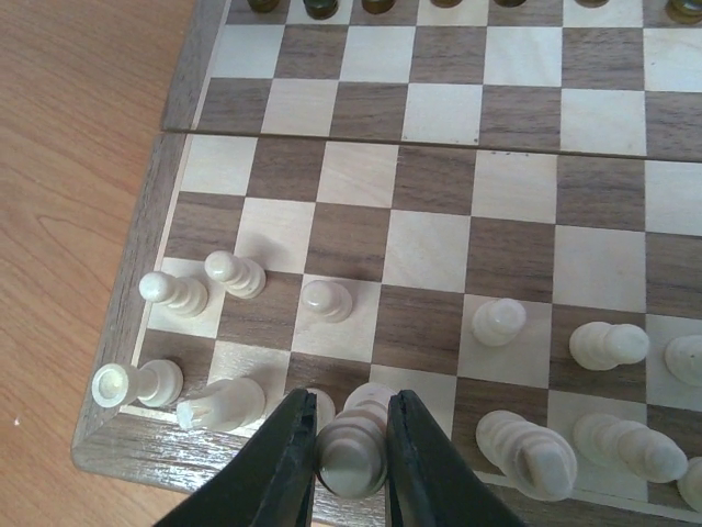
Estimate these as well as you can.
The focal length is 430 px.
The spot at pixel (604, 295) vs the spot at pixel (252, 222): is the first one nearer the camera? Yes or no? yes
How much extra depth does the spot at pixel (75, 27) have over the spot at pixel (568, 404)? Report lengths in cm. approximately 11.3 centimetres
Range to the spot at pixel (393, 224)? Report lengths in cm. approximately 16.7 centimetres
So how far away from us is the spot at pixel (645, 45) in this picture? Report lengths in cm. approximately 17.0 centimetres
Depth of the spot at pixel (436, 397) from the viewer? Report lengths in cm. approximately 15.0 centimetres
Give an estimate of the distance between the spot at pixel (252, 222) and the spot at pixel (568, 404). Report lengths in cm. approximately 13.4 centimetres
